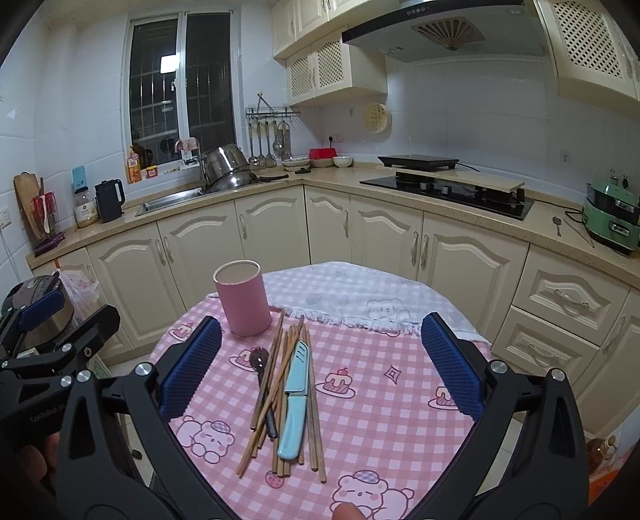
Q: Tell me the distance from the viewpoint to the point at 291,300.
A: 47.5cm.
Q: how far behind the spoon located at 259,360, depth-wise, is the white cloth located at 360,291?
A: 15.0cm.
Q: How far back from the lens is the knife located at 295,400?
A: 26.0cm.
Q: How far into the scene is the chopsticks located at 279,384, counting from the camera?
A: 28.6cm.
